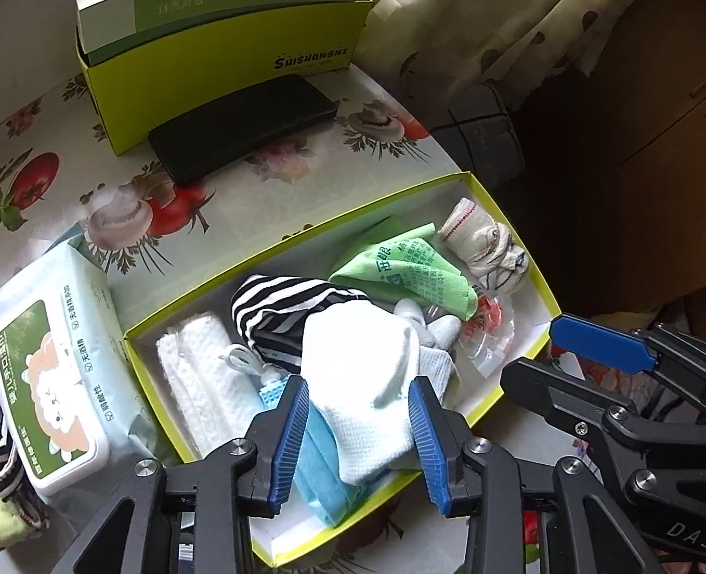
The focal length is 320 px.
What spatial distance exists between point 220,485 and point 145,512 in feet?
0.070

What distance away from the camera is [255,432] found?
0.086 meters

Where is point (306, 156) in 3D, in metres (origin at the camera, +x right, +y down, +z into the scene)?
(-0.039, -0.110, 0.253)

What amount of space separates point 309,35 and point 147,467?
34.0cm

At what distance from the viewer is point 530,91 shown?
588 mm

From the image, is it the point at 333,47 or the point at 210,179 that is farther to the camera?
the point at 333,47

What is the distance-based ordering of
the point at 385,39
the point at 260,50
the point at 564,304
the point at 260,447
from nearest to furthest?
1. the point at 260,447
2. the point at 260,50
3. the point at 385,39
4. the point at 564,304

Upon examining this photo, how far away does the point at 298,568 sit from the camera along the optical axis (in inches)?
5.78

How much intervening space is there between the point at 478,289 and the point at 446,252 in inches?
1.55

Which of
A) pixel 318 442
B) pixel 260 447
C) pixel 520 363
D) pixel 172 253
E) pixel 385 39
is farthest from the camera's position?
pixel 385 39

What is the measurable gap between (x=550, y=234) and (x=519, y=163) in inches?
12.70

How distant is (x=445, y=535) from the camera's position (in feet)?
0.585

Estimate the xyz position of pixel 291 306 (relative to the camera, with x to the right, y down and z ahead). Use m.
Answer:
(-0.032, 0.010, 0.166)

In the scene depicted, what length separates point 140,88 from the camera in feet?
0.556

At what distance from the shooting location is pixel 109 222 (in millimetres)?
188

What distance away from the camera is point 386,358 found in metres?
0.138

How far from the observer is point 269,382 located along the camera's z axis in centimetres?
16.0

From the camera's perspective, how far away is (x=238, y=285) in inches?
6.98

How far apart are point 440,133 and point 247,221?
45.8 centimetres

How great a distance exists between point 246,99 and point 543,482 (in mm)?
327

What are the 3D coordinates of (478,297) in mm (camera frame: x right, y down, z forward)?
(85, 7, 207)

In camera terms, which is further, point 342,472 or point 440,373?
point 440,373

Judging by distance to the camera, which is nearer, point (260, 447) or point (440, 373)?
point (260, 447)
